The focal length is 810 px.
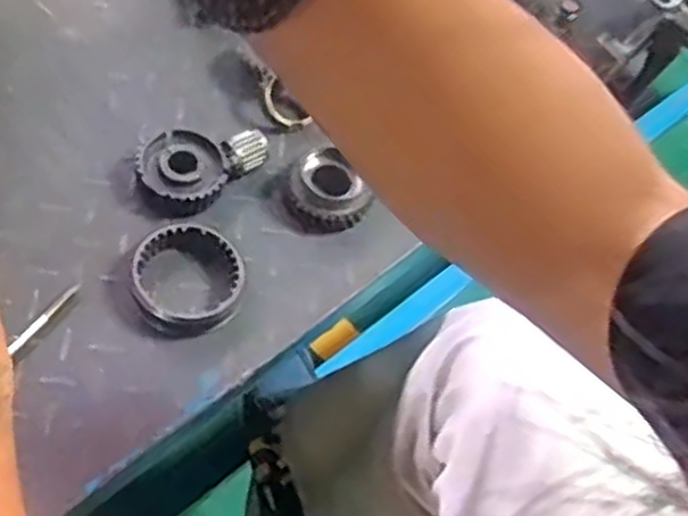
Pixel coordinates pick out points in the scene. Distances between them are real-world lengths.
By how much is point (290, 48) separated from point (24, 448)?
337mm

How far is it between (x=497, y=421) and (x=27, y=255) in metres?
0.34

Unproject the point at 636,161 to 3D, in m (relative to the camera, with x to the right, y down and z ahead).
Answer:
(0.109, -0.037, 0.361)

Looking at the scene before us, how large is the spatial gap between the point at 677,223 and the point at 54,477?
35.4cm

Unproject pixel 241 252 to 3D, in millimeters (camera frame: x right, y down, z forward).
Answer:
(-78, -3, 598)

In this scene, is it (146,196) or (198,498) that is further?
(198,498)

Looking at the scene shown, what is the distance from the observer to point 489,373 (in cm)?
55.1

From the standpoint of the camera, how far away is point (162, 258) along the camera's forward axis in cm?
56.7

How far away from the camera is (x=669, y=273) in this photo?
0.36 meters

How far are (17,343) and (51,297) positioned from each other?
4.4cm

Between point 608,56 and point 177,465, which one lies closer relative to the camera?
point 608,56

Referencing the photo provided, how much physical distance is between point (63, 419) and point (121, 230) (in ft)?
0.51

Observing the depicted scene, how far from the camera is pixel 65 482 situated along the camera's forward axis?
46.9 centimetres

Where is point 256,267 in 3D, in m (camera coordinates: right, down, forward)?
(-0.067, 0.008, 0.598)

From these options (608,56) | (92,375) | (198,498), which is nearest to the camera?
(92,375)

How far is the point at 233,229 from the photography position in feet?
1.98

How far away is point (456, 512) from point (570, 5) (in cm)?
42.5

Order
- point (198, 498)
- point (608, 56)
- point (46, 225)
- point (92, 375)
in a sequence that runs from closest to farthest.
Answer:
1. point (92, 375)
2. point (46, 225)
3. point (608, 56)
4. point (198, 498)

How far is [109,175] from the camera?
611 mm

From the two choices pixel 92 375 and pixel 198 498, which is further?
pixel 198 498

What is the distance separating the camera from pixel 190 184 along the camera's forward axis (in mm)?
598

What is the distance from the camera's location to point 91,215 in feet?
1.92

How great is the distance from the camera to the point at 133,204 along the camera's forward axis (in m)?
0.60
